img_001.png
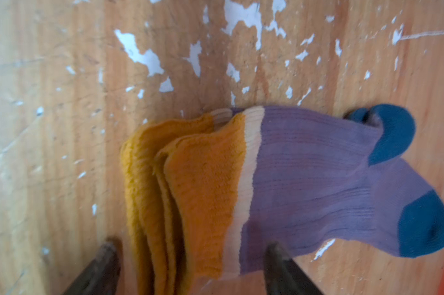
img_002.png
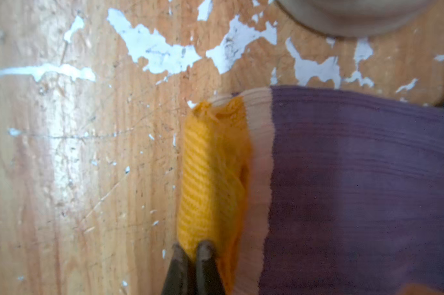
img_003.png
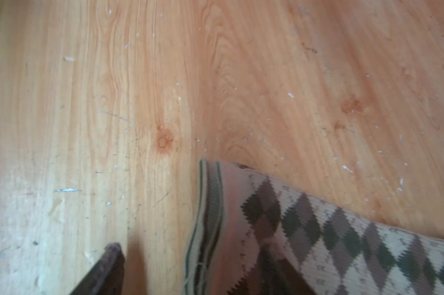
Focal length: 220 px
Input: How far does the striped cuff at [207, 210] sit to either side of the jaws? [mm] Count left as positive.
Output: -10
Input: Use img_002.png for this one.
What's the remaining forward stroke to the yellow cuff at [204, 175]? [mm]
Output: 6
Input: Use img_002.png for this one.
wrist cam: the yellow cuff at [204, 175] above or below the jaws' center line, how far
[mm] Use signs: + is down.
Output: -34
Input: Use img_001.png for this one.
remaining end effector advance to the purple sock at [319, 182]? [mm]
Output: 46
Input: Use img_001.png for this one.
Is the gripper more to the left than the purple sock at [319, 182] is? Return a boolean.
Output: true
